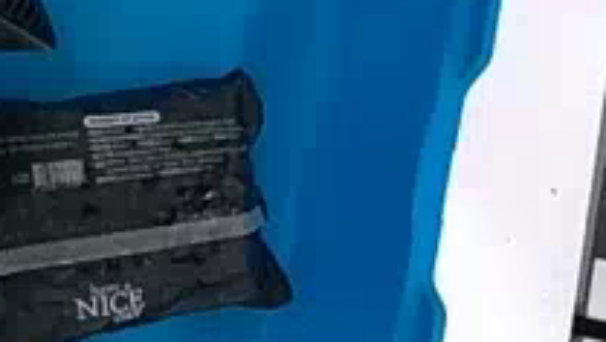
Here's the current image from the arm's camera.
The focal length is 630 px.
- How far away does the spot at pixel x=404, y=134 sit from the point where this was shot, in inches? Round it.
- about 9 in
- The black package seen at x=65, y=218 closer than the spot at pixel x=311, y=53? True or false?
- true
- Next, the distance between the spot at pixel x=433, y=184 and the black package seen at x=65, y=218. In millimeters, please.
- about 126 mm
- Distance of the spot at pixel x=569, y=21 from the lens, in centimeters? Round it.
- about 37 cm
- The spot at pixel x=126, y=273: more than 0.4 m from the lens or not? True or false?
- false
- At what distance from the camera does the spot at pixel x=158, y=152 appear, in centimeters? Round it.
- about 21 cm
